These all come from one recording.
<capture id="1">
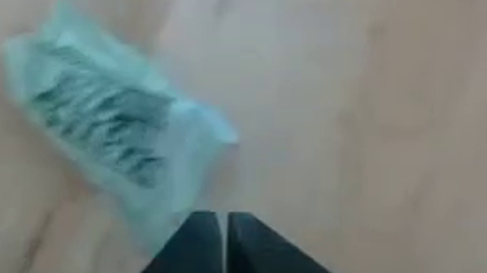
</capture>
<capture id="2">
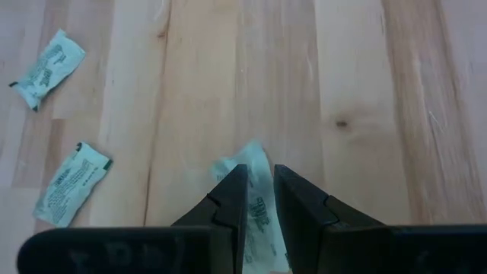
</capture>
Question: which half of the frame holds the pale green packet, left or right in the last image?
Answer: left

